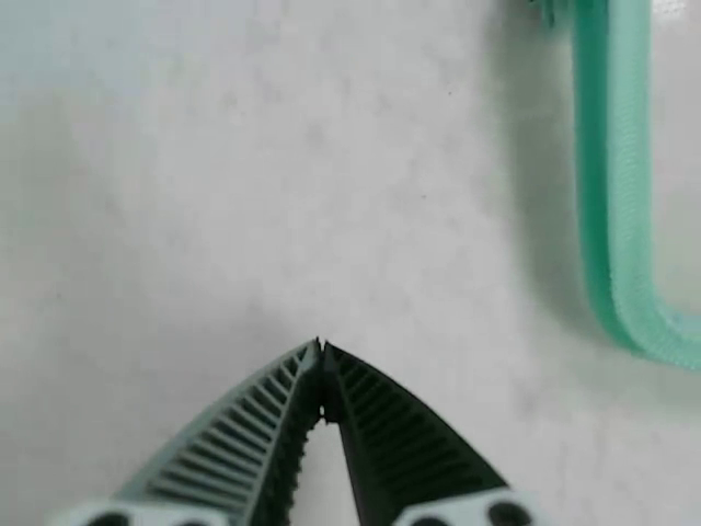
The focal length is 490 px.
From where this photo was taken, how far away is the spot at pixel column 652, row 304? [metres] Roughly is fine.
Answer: Approximately 0.14 meters.
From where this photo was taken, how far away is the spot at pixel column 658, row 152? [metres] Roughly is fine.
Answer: Approximately 0.15 meters.
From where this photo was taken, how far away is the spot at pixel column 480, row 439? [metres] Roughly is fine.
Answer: Approximately 0.15 meters.
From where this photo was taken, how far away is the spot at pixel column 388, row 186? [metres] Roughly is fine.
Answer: Approximately 0.16 meters.
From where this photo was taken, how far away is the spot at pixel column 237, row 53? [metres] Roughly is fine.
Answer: Approximately 0.17 meters.
